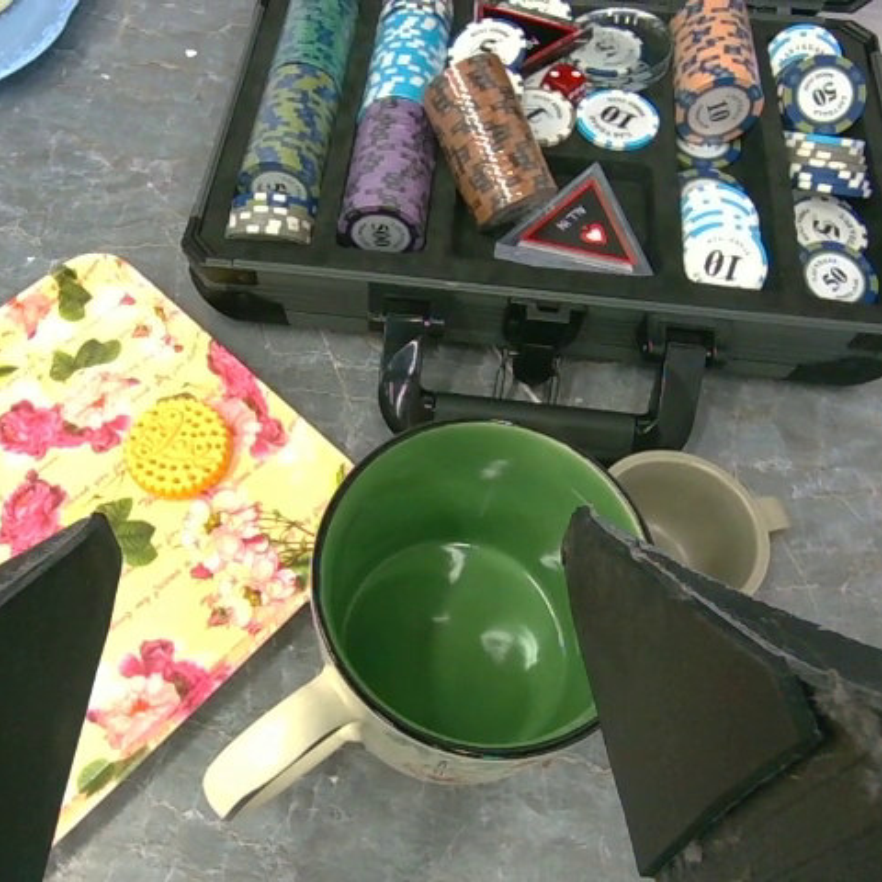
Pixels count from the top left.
(1) Seen from the wrist camera, if the gripper carried a box over to the green-lined mug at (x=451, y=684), which way would the gripper move, left or right?
Solution: Right.
(2) To separate the green-lined mug from the gripper, is it good advice to move the green-lined mug toward the camera image's left?
Solution: No.
